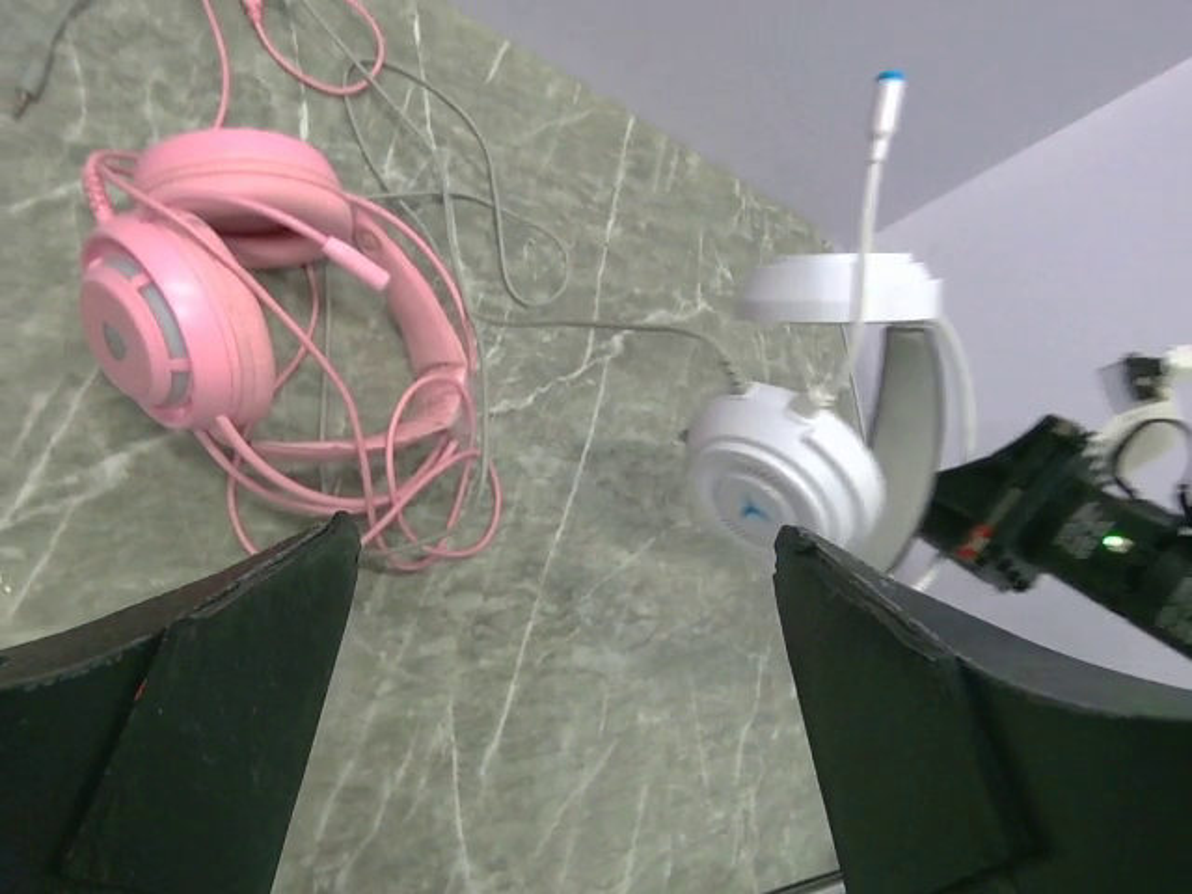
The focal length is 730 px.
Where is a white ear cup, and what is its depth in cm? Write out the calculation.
Pixel: (775, 460)
Opposite edges: (686, 467), (878, 467)
Size in the image = 878 − 686 = 192 px
True size ≈ 8.5 cm
Depth = focal length × true size ÷ size in the image = 730 × 8.5 ÷ 192 = 32.3 cm
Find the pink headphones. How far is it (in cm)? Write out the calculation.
Pixel: (230, 203)
Opposite edges: (245, 129), (308, 513)
Size in the image = √((308 − 245)² + (513 − 129)²) = 389 px
True size ≈ 19.8 cm
Depth = focal length × true size ÷ size in the image = 730 × 19.8 ÷ 389 = 37.2 cm
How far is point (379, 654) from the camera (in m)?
0.416
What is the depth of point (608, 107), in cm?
71.4
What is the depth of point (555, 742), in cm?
47.2
